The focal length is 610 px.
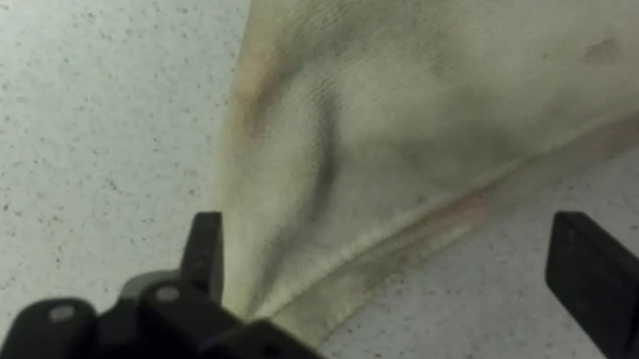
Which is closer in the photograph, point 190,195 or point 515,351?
point 190,195

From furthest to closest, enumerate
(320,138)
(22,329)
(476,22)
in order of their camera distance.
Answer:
(320,138) > (476,22) > (22,329)

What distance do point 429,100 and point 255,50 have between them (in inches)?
2.69

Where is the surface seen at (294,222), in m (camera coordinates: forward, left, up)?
(0.253, 0.011, -0.018)

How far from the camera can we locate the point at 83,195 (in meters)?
0.255

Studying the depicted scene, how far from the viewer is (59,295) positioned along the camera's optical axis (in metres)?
0.276

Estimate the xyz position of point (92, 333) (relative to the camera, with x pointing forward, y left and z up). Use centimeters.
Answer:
(10.5, 4.0, -2.7)

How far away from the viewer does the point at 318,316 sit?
0.274m

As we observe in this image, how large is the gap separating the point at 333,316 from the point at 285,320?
22 mm

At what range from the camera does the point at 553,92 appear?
0.230m

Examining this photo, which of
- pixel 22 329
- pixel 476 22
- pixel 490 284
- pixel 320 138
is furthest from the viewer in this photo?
pixel 490 284

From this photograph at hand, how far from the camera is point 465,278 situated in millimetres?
267

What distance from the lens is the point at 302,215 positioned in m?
0.253

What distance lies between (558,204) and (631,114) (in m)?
0.043

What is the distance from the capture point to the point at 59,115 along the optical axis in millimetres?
240

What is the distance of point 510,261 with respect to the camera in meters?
0.264

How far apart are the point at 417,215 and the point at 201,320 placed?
158mm

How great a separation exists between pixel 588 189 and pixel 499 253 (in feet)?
0.140

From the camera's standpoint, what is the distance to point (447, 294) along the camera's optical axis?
27.0 cm

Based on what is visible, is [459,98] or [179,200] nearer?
[459,98]

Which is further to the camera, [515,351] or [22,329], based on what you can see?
[515,351]

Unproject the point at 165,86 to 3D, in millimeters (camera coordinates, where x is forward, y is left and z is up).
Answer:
(235, 61, 37)

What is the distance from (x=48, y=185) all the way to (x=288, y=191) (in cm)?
10.4
